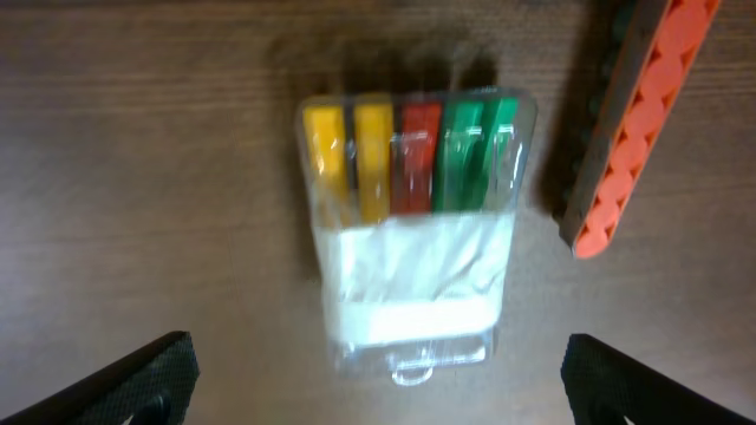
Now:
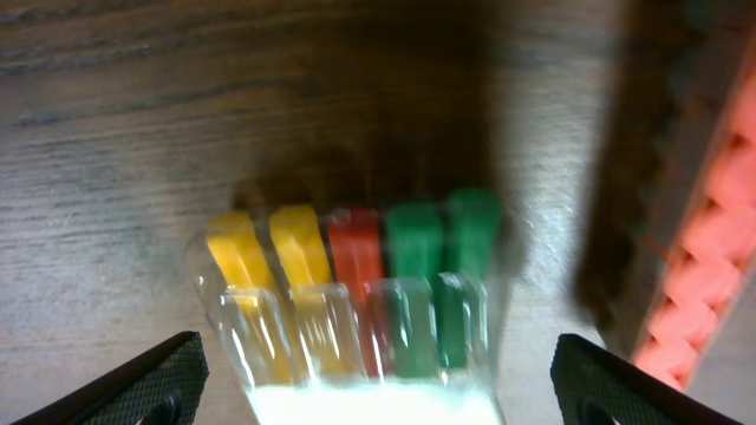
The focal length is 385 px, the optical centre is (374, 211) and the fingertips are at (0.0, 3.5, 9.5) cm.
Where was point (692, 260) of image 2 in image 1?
[625, 139]
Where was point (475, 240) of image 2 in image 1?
[505, 110]
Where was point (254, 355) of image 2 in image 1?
[343, 203]
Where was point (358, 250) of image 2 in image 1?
[430, 116]
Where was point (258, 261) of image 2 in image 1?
[344, 130]
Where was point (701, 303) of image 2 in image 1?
[626, 171]
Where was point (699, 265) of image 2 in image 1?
[628, 143]
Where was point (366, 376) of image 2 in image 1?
[429, 211]
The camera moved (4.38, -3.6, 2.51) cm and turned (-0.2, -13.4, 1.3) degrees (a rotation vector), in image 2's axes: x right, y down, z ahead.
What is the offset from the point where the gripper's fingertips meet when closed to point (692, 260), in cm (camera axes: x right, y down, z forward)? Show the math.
In image 1: (625, 139)
Lens distortion: small
Without the rotation = (625, 139) rotated by (0.2, 13.4, -1.3) degrees = (778, 114)
Disparity in y = 114 - 260 = -146 px
Pixels from centre = 114 - 211 = -97 px
Depth = (focal length * move down - pixels from centre * move ahead) / disparity = (385 * (-3.6) - (-97) * 2.51) / (-146) = (-1386 - (-243.47)) / (-146) = -1142.53 / (-146) = 7.8 cm
Right of the camera = (x - centre x) * depth / focal length = (692 - 374) * 7.8 / 385 = 6.4 cm
Down from the camera = (y - centre y) * depth / focal length = (260 - 211) * 7.8 / 385 = 1.0 cm
From the fingertips = (right, down, depth) - fingertips = (6.4, 1.0, 7.8) - (0.0, 3.5, 9.5) = (6.4, -2.5, -1.7) cm
Between the fingers? no
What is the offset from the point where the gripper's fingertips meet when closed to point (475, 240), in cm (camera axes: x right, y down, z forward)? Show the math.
In image 1: (505, 110)
Lens distortion: small
Without the rotation = (505, 110) rotated by (0.2, 13.4, -1.3) degrees = (614, 92)
Disparity in y = 92 - 240 = -148 px
Pixels from centre = 92 - 211 = -119 px
Depth = (focal length * move down - pixels from centre * move ahead) / disparity = (385 * (-3.6) - (-119) * 2.51) / (-148) = (-1386 - (-298.69)) / (-148) = -1087.31 / (-148) = 7.3 cm
Right of the camera = (x - centre x) * depth / focal length = (475 - 374) * 7.3 / 385 = 1.9 cm
Down from the camera = (y - centre y) * depth / focal length = (240 - 211) * 7.3 / 385 = 0.5 cm
From the fingertips = (right, down, depth) - fingertips = (1.9, 0.5, 7.3) - (0.0, 3.5, 9.5) = (1.9, -3.0, -2.2) cm
Between the fingers? no
